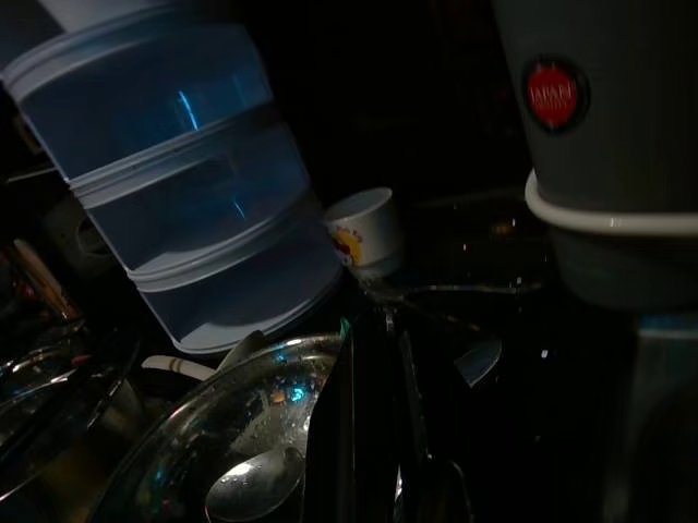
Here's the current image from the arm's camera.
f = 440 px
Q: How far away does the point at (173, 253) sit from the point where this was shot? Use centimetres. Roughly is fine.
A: 45 centimetres
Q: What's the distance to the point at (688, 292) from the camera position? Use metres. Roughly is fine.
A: 0.28 metres
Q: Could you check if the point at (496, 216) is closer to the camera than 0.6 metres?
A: yes
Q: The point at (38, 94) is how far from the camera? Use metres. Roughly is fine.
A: 0.38 metres
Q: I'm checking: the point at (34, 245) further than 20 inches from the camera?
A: yes
